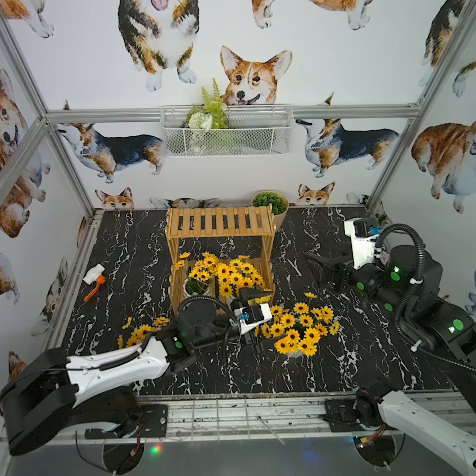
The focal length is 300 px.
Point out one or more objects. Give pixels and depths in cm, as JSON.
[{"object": "white wire basket", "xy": [268, 133], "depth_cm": 87.0}, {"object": "beige pot green plant", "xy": [279, 203], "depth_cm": 111.0}, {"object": "white orange spray bottle", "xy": [95, 275], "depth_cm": 100.6}, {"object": "green fern plant", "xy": [210, 114], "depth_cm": 83.3}]
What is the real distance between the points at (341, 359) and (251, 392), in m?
0.278
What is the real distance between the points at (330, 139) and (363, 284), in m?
0.680
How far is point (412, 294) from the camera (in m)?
0.447
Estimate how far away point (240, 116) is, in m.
0.932
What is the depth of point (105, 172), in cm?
113.7
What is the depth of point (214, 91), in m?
0.809
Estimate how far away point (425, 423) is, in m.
0.559
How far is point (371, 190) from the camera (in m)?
1.228
